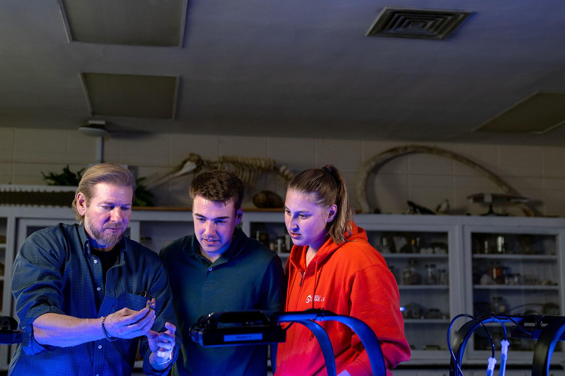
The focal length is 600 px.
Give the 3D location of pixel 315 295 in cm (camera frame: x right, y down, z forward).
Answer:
(11, 35, 193)

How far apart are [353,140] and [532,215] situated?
1.77 metres

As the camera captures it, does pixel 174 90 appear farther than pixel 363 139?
No

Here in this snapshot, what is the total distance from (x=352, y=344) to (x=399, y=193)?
3.89 metres

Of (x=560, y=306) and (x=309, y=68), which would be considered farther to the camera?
(x=560, y=306)

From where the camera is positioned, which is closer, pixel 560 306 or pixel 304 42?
pixel 304 42

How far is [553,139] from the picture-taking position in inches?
214

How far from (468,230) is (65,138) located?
3573mm

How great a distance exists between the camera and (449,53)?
11.2 ft

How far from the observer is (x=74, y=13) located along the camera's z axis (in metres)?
3.00

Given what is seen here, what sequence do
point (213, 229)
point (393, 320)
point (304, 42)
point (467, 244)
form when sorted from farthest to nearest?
point (467, 244), point (304, 42), point (213, 229), point (393, 320)

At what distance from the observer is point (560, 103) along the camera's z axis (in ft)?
14.1

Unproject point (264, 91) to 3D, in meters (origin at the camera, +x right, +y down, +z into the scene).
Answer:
(-0.12, -0.67, 4.17)

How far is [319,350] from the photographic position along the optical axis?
72.4 inches

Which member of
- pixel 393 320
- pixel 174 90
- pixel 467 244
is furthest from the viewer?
pixel 467 244

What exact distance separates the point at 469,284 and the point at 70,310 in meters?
3.81

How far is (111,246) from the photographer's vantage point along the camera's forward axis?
1.98m

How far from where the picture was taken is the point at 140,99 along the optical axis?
4.36 metres

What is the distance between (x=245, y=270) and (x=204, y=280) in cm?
15

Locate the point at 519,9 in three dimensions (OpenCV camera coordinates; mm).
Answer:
(1165, -880, 2906)

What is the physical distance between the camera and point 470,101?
4323 millimetres

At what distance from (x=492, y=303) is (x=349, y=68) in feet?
8.95

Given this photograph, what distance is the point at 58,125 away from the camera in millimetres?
5113
